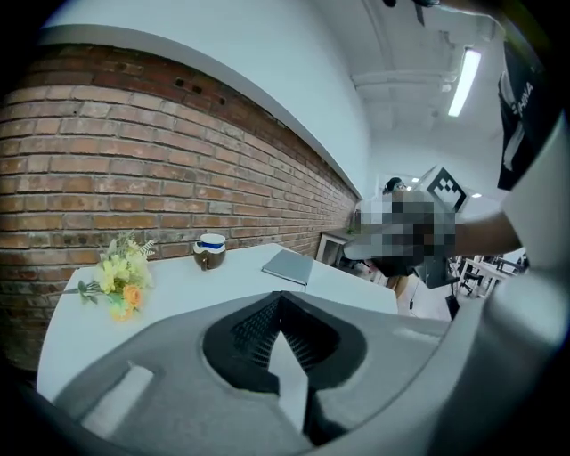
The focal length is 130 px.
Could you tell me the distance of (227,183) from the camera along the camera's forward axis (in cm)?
56.8

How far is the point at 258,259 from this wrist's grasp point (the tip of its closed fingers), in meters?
0.414

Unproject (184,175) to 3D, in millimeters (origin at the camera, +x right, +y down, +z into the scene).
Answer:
(-364, -187, 424)

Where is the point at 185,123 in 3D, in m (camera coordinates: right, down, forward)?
(-0.359, -0.379, 0.365)

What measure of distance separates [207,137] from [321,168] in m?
1.040

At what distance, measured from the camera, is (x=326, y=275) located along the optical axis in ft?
1.527

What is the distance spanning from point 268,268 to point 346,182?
171.6 cm

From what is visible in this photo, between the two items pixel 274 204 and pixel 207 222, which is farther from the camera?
pixel 274 204

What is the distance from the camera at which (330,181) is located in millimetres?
1435

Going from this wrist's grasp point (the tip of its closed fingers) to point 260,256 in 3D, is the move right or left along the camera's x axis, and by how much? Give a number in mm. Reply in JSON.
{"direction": "left", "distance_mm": 97}

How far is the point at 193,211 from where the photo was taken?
482 mm

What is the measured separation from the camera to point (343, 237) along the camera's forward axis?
1377 millimetres

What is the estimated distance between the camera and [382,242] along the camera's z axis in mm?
150

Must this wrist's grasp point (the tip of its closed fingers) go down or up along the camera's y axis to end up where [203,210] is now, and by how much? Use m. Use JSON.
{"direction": "up", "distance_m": 0.112}

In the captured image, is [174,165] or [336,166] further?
[336,166]

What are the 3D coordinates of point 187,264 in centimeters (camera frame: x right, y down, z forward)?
(-29.0, 12.1, 35.6)

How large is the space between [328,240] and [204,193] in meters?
1.631

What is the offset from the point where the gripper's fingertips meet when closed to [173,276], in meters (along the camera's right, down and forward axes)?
(-0.289, 0.081, 0.170)

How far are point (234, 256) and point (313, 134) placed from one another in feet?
2.757

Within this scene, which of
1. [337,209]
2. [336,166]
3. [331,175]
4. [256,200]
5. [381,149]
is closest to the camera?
[256,200]

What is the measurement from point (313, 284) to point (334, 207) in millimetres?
1493

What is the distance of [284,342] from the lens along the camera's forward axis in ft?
0.621

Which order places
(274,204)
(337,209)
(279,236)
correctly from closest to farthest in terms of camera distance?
(274,204) → (279,236) → (337,209)

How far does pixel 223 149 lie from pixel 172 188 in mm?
265

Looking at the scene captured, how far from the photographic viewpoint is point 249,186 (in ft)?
2.177

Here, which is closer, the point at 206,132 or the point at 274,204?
the point at 206,132

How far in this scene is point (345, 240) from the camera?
134.5 centimetres
